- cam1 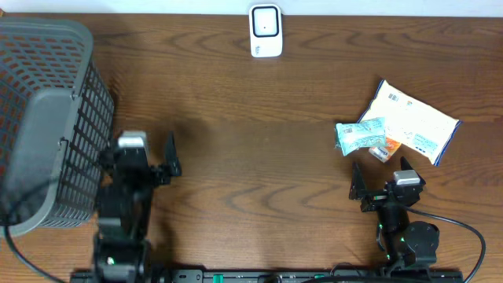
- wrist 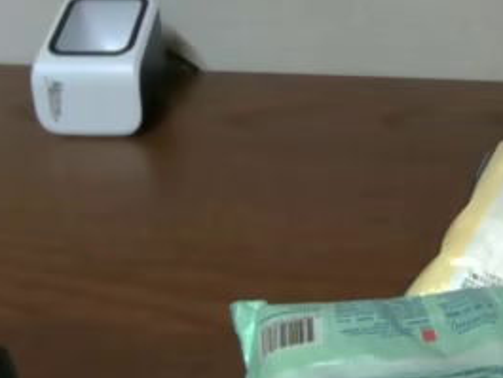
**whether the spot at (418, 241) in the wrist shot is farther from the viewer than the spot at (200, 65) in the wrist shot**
no

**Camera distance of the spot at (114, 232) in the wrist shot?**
Looks like 417 mm.

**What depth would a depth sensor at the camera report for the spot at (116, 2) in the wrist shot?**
It's roughly 548 mm from the lens.

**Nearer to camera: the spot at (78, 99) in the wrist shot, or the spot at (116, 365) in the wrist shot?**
The spot at (116, 365) in the wrist shot.

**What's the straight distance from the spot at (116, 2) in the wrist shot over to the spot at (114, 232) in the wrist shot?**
Estimated: 233 mm.

